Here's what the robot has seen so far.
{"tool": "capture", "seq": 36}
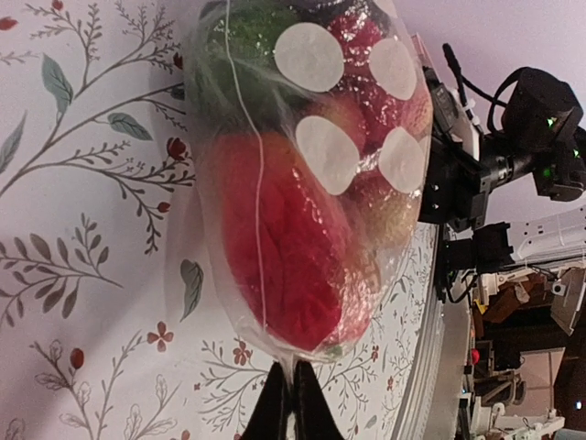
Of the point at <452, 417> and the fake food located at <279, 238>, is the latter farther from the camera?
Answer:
No
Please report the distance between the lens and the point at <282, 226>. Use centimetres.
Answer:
~9.5 cm
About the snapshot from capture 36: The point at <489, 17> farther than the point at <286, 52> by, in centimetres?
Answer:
~33.9 cm
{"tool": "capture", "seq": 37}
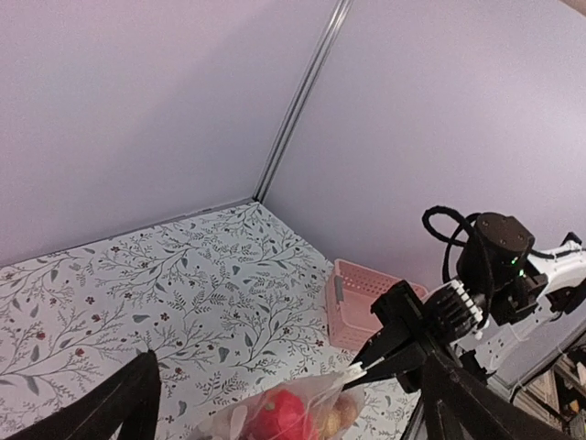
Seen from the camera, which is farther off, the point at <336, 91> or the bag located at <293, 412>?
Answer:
The point at <336, 91>
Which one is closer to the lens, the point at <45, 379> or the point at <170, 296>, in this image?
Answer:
The point at <45, 379>
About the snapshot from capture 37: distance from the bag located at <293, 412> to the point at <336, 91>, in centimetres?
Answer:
~81.1 cm
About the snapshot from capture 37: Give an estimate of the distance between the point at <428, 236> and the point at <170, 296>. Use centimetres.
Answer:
~63.4 cm
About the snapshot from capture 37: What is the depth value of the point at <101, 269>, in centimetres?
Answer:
~52.9 cm
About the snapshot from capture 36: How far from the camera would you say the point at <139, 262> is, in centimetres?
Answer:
~12.0 cm
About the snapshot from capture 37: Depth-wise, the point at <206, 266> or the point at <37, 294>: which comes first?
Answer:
The point at <37, 294>
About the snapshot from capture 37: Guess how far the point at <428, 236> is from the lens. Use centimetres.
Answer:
~76.5 cm
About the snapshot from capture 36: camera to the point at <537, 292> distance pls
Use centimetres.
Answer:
~343.8 cm
